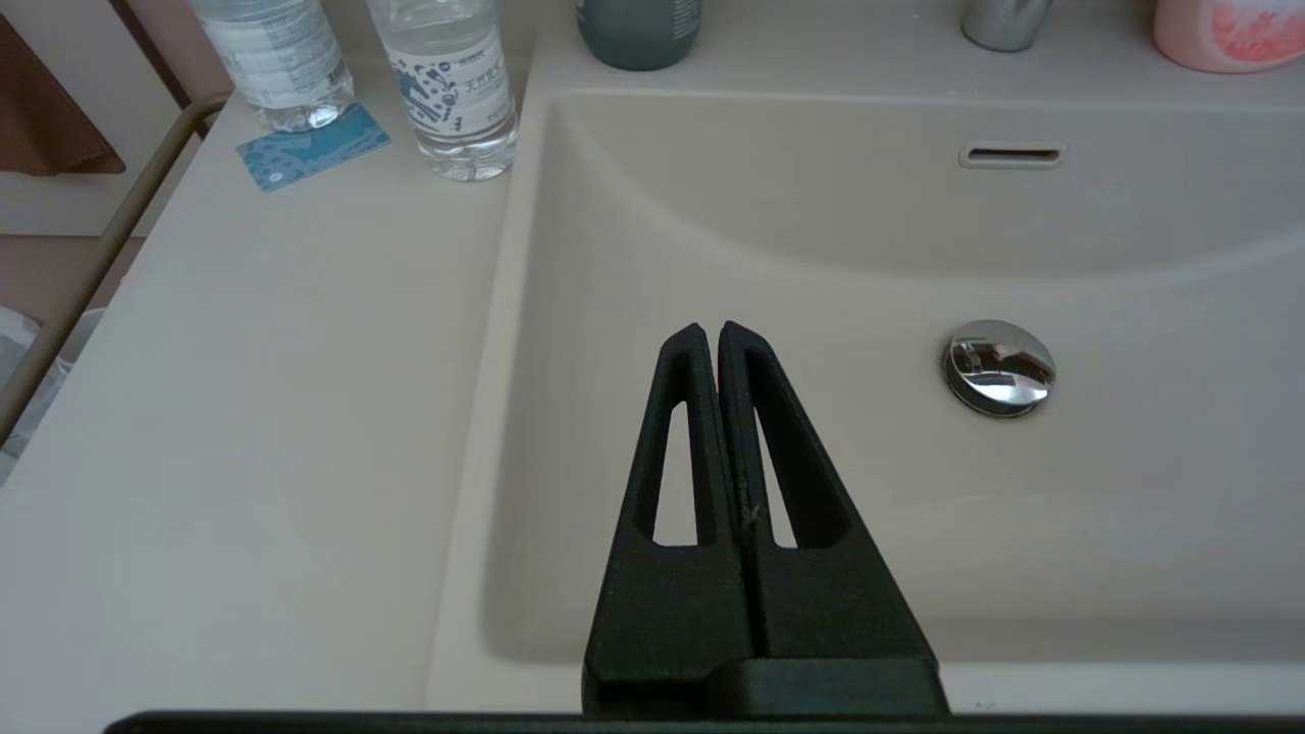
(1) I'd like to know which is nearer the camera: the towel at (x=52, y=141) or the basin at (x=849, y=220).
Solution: The basin is nearer the lens.
